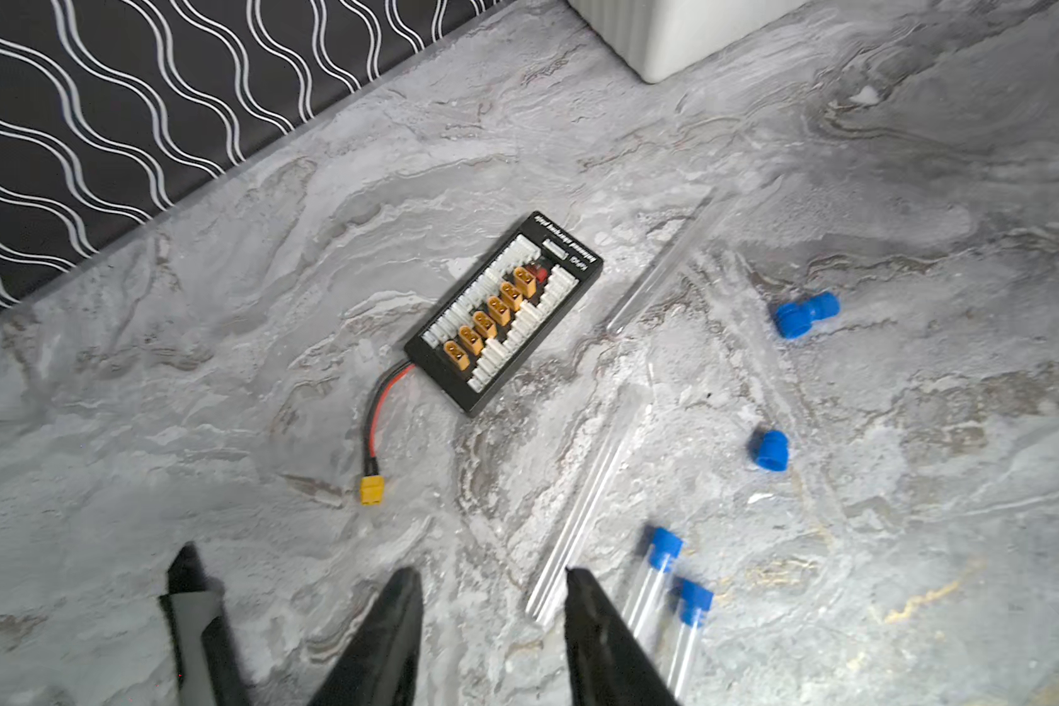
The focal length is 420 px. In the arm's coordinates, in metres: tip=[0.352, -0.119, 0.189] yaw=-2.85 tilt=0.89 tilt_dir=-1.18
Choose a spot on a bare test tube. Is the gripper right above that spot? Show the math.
Bare test tube: pixel (588, 511)
Going straight down, the gripper lands at: (531, 572)
Gap right in the image ≈ 0.037 m
Gap up in the image ≈ 0.033 m
Image right, in the arm's axes = (cos(yaw), sin(yaw)) = (cos(-2.85), sin(-2.85)) = (-0.958, -0.287)
Image up, in the arm's axes = (-sin(yaw), cos(yaw)) = (0.287, -0.958)
Move = gap right × image right + gap up × image up = 0.037 × (-0.958, -0.287) + 0.033 × (0.287, -0.958) = (-0.026, -0.042) m
Goal = tip + move = (0.352, -0.119) + (-0.026, -0.042) = (0.326, -0.161) m
Distance to move = √((-0.026)² + (-0.042)²) = 0.049 m
Lined up (within 0.02 m)? 0.049 ≥ 0.02, so no
